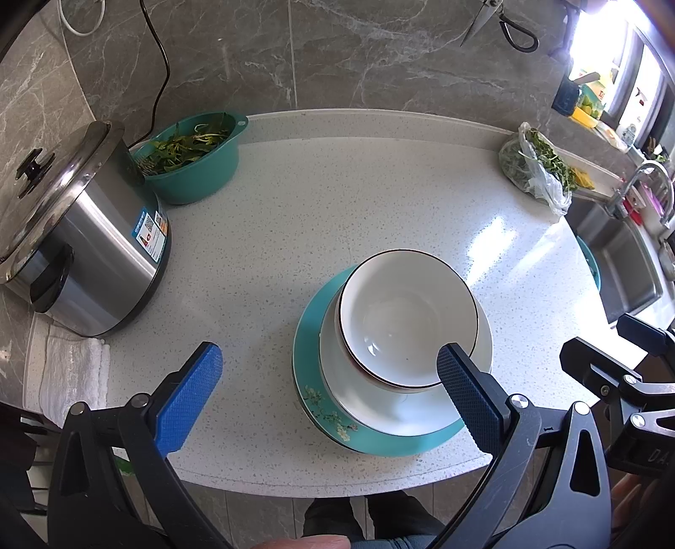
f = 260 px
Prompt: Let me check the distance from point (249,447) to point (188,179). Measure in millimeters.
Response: Close to 353 mm.

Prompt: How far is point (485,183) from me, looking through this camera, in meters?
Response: 0.407 m from the camera.

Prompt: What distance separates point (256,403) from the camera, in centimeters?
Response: It's about 23.5 cm away.

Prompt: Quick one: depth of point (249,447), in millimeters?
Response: It's roughly 211 mm from the lens.

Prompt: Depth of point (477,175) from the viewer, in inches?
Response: I'd say 16.4 in.

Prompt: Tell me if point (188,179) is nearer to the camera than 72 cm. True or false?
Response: true

